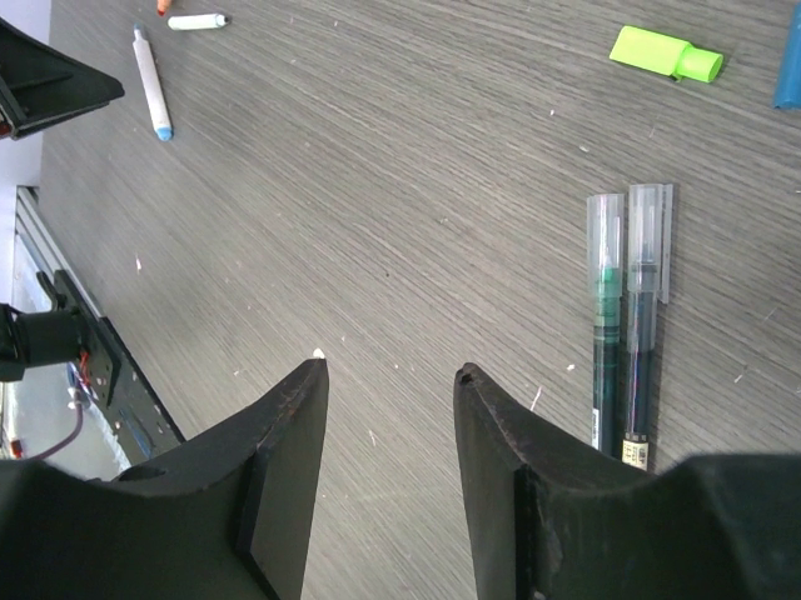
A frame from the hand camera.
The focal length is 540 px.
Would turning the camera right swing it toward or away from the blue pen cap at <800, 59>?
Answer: toward
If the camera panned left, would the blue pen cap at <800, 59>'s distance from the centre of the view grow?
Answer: yes
